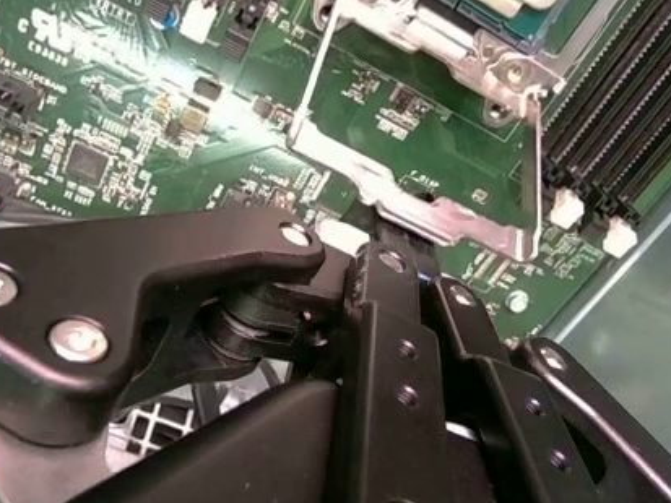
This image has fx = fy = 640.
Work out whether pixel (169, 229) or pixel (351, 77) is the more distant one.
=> Pixel (351, 77).
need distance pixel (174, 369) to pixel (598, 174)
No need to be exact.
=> 14 centimetres.
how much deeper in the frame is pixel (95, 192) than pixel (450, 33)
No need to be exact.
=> 3 centimetres.
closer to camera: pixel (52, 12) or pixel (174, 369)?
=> Pixel (174, 369).
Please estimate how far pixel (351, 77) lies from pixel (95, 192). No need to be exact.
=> 9 centimetres.
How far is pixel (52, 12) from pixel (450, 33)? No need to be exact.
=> 11 centimetres.
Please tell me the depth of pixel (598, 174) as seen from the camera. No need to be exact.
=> 19 centimetres.
